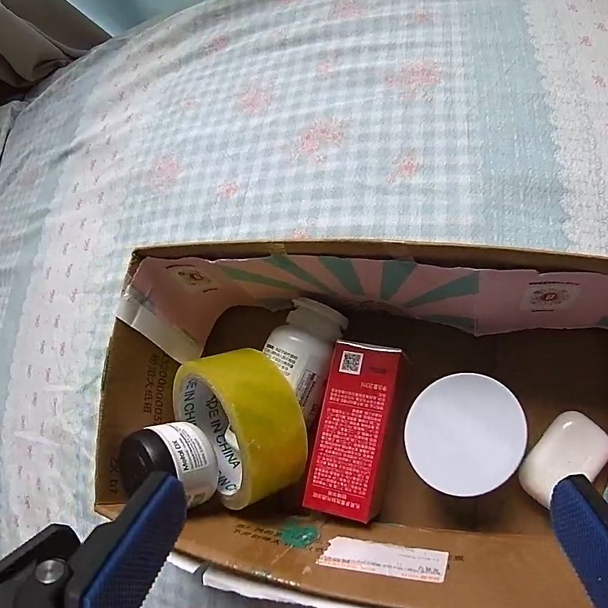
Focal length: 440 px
Q1. Give the true size of the red box at pixel (354, 431) along its longest axis.
A1. Approximately 10.3 centimetres

Q2. Is the red box at pixel (354, 431) small enough across to fit a 10 centimetres opening? Reply YES or NO.
A2. YES

Q3. How far from the camera would you say the cardboard box at pixel (478, 587) is?
A3. Approximately 17.4 centimetres

Q4. How far back from the lens is the red box at pixel (354, 431)?
A4. Approximately 24.8 centimetres

